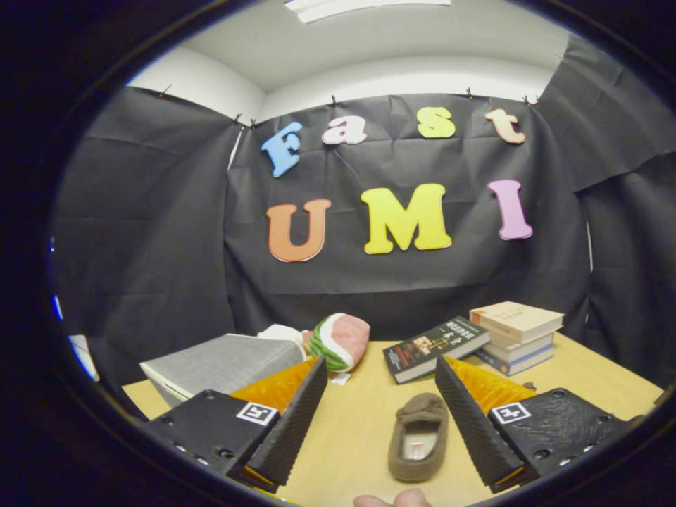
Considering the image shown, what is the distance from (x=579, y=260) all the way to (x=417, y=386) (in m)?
1.011

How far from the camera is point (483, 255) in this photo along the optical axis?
2.571ft

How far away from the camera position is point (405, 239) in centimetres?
90.1

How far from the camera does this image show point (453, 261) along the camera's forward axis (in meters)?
0.828

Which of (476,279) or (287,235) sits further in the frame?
(287,235)

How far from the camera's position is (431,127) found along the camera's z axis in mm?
872

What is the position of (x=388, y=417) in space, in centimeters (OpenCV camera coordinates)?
(7.0, 35.7, 31.3)

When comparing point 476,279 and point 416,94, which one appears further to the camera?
point 416,94

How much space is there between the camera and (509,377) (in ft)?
1.066

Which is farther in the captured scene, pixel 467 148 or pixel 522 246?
pixel 467 148

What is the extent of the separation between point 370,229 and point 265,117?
4.110ft

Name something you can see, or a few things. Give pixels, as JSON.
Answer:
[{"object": "grey storage box", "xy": [222, 365]}, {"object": "brown slipper", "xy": [419, 436]}]

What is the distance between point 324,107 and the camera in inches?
41.89

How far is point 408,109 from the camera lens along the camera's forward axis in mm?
908

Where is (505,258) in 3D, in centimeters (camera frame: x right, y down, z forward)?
(69.0, 2.0, 75.6)

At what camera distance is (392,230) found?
91.9 centimetres

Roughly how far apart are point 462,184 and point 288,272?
897mm

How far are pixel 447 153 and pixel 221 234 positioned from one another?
1204 millimetres
